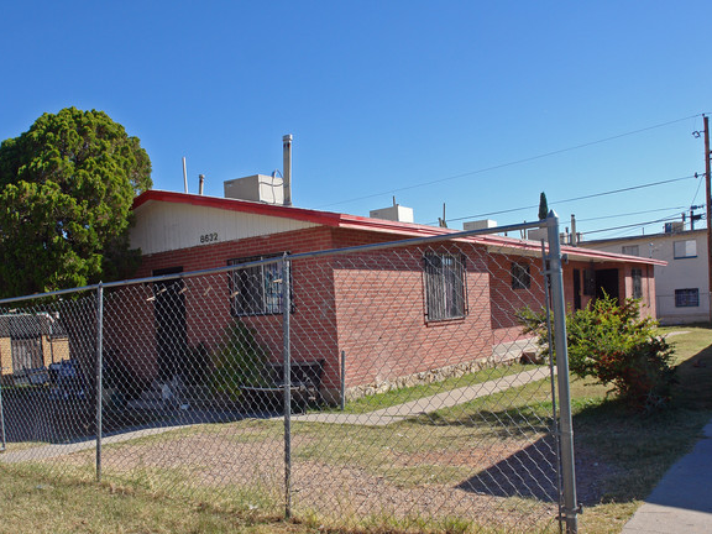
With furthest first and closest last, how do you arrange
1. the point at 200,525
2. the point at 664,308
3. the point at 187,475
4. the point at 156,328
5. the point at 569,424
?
1. the point at 664,308
2. the point at 156,328
3. the point at 187,475
4. the point at 200,525
5. the point at 569,424

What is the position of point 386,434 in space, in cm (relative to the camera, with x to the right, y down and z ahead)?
(39, 216, 776)

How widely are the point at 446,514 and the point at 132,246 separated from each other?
34.6ft

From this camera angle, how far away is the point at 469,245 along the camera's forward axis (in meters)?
13.4

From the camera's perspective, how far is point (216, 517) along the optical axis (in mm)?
4726

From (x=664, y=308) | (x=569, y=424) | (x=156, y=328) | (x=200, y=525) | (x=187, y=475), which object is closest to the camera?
(x=569, y=424)

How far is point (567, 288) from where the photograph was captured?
20.4 metres

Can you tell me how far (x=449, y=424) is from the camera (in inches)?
318

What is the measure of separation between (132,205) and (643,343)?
32.7ft

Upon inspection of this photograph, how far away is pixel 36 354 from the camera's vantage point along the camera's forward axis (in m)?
13.9

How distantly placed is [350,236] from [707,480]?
21.6 ft

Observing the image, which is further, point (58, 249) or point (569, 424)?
point (58, 249)

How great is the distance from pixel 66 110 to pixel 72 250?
287cm

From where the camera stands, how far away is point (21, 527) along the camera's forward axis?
4801mm

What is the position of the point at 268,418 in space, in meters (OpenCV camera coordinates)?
(-1.36, 2.36, 9.37)

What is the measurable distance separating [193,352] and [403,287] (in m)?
4.29

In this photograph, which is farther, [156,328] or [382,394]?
[156,328]

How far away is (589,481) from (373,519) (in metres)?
2.09

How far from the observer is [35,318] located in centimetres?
1258

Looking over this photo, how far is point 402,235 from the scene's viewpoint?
11289mm

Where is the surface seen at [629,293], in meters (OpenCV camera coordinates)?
(11.10, 1.08, 24.36)

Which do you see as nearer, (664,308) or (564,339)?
(564,339)

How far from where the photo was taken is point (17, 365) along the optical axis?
13.3 metres
